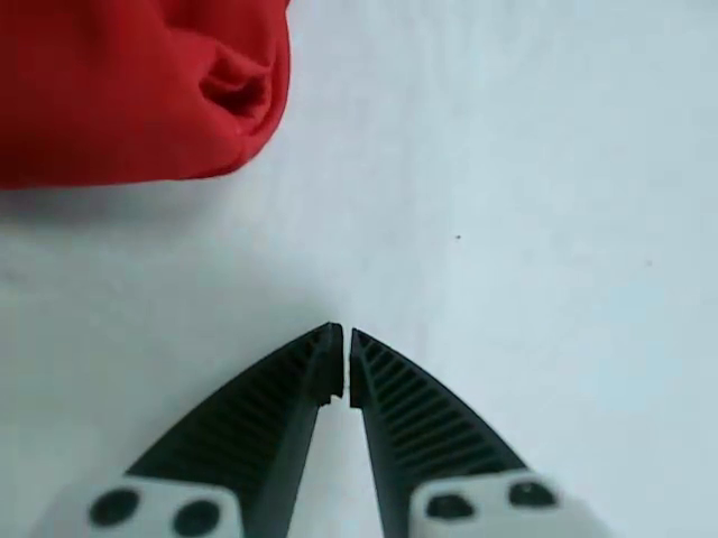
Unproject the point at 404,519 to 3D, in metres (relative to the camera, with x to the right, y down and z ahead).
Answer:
(0.005, 0.038, 0.076)

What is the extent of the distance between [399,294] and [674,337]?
0.077 meters

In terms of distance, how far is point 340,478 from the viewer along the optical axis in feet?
0.420

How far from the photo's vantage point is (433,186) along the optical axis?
12.6cm

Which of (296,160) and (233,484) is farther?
(296,160)

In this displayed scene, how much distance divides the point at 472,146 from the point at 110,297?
9.4 cm

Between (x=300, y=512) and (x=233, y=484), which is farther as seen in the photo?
(x=300, y=512)

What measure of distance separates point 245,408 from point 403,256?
2.08 inches

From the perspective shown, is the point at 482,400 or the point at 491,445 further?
the point at 482,400

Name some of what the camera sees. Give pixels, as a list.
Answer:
- half-folded red shirt (123, 89)

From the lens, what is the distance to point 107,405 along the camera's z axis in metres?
0.119

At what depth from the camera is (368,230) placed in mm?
125

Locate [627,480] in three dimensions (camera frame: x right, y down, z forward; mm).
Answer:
(71, 58, 139)

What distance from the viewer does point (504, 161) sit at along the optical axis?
128 mm

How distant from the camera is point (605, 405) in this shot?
0.137 metres

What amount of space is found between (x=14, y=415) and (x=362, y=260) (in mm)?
88

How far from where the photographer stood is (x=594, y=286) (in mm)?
134

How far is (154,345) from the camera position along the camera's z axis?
12.0 centimetres
